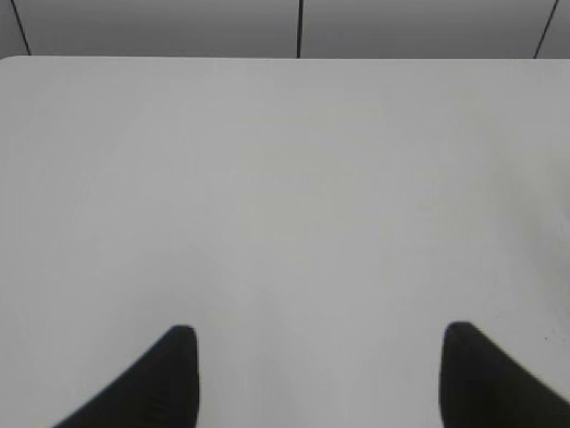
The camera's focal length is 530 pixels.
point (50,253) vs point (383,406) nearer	point (383,406)
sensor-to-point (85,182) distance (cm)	54.6
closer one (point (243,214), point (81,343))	point (81,343)
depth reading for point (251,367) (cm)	40.6
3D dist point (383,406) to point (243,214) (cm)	22.3
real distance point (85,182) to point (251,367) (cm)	26.8
